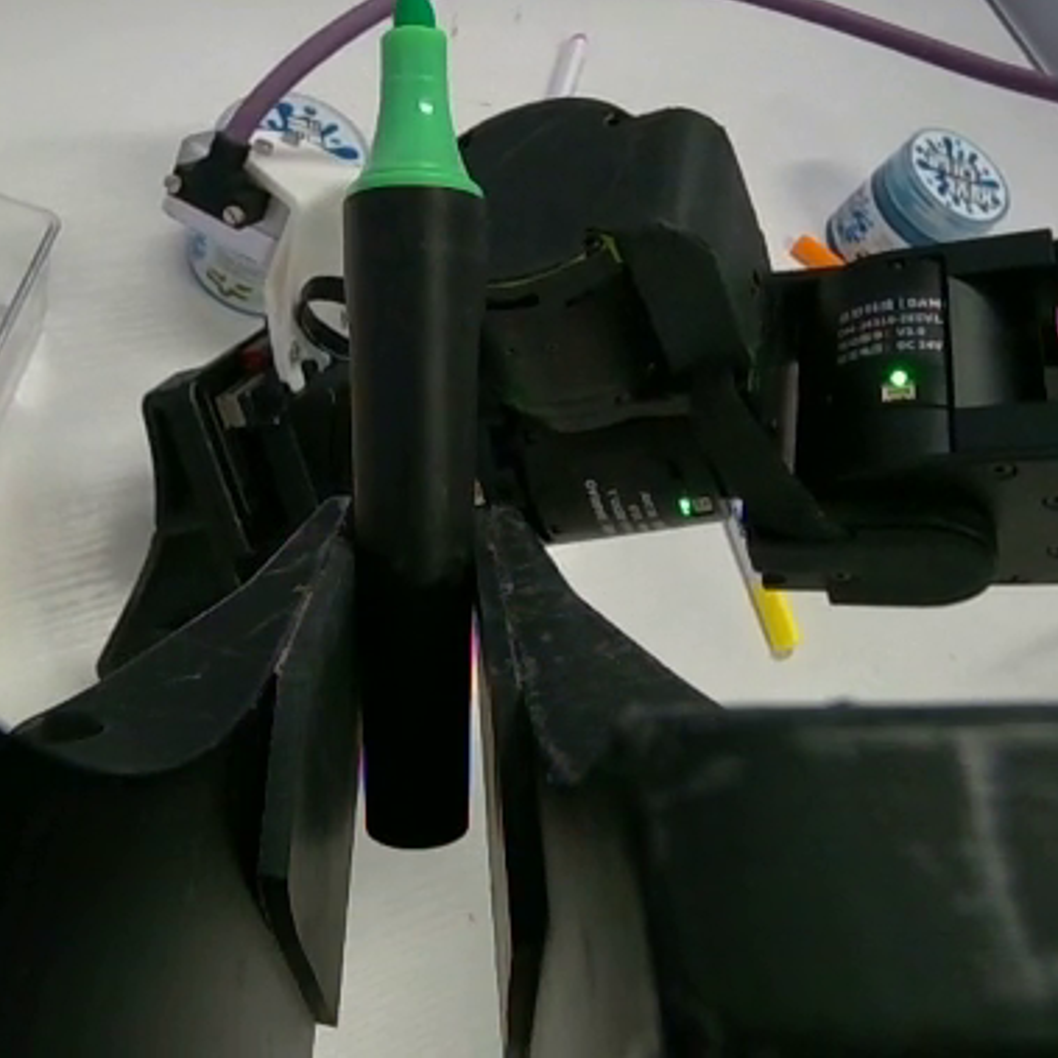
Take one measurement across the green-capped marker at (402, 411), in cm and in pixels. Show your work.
Physical size ≈ 1.4 cm
Edges: (353, 411), (475, 411)
Apparent size = 475 − 353 = 122 px
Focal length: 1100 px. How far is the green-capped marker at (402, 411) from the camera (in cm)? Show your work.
Depth = focal length × physical size / apparent size = 1100 × 1.4 / 122 = 12.6 cm
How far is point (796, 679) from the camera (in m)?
0.469
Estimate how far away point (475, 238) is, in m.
0.122
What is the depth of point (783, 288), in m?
0.282
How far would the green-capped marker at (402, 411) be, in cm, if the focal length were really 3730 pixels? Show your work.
Depth = focal length × physical size / apparent size = 3730 × 1.4 / 122 = 42.8 cm
